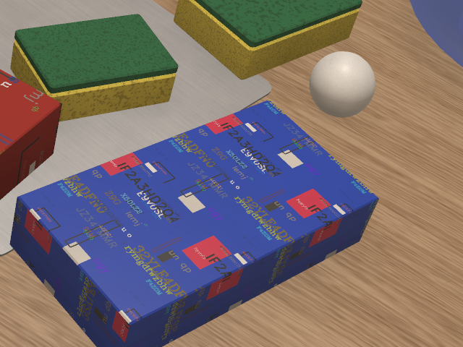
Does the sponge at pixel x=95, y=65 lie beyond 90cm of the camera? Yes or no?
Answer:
No.
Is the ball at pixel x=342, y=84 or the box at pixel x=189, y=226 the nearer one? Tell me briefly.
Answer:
It's the box.
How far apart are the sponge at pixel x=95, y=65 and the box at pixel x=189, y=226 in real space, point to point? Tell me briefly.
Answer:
About 14.0cm.
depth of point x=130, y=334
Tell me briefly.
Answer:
I'd estimate 51.6cm.
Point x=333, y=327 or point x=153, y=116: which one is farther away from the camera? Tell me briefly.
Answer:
That would be point x=153, y=116.
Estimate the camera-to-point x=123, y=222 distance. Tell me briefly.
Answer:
About 55.5cm.
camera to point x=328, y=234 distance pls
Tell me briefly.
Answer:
60.0cm.
